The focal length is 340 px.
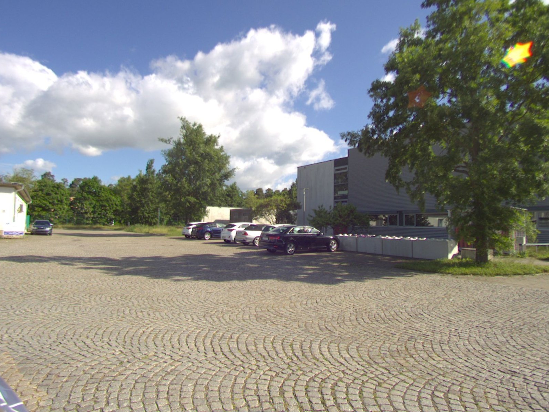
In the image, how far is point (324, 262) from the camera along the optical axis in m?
14.9

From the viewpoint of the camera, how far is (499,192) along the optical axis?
40.0ft

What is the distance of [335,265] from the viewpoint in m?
13.5

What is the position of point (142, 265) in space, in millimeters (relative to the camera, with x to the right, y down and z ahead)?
(-5348, 2358, 13626)

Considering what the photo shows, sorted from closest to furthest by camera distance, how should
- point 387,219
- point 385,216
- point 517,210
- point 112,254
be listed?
point 517,210, point 112,254, point 385,216, point 387,219

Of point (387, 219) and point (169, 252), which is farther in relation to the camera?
point (387, 219)

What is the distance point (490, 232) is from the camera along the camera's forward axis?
38.8 feet

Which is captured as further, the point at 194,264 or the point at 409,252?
the point at 409,252

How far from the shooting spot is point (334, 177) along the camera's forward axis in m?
35.8

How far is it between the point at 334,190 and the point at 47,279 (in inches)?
1158

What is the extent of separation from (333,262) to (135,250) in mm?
12634

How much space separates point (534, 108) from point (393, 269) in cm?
740

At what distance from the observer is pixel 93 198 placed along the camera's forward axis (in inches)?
2944

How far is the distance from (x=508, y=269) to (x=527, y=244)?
18.4 feet

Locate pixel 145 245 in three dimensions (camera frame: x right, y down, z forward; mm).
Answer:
(-9232, 2782, 24087)

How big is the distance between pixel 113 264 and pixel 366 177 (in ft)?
79.3

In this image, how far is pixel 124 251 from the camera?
64.7 ft

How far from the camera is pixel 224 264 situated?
14049 millimetres

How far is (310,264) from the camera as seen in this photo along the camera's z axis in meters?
14.0

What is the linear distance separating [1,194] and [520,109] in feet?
108

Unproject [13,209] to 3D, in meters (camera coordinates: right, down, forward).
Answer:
(-20.78, 0.26, 26.40)

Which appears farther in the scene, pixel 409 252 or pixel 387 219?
pixel 387 219

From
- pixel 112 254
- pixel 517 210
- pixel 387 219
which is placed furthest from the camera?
pixel 387 219
